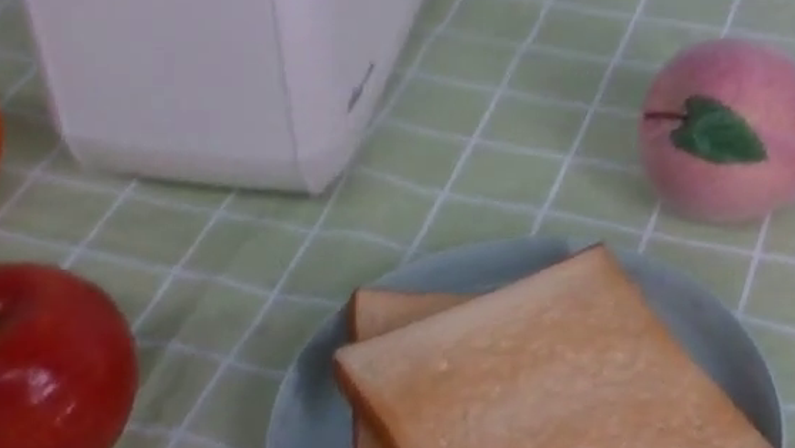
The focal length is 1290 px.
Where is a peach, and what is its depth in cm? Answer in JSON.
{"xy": [734, 134], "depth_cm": 51.4}
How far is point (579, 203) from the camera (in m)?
0.583
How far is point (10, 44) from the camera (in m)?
0.699
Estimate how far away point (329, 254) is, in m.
0.570
